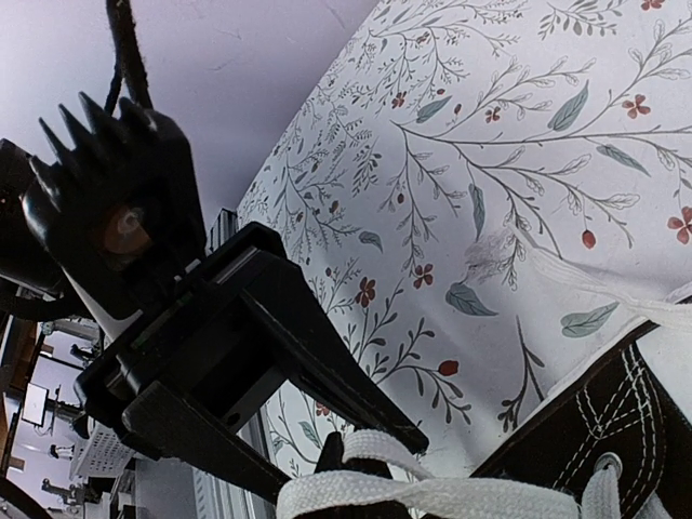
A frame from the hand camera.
Query: How far is point <124, 357> from me, looking through this camera? Round it.
Result: 4 inches.
Query: what depth is point <182, 409> at
Round it.
Result: 4 inches.
Query: Which one is closer to the lens, point <580, 194> or point <362, 401>, in this image?
Result: Point <362, 401>.
Query: point <197, 349> further than 8 inches from cam
Result: Nope.
Query: Checking: how far is point <428, 333> from my camera right now? Round it.
Result: 7 inches.
Query: Camera-to-point <469, 83> range? Round it.
Result: 9 inches.
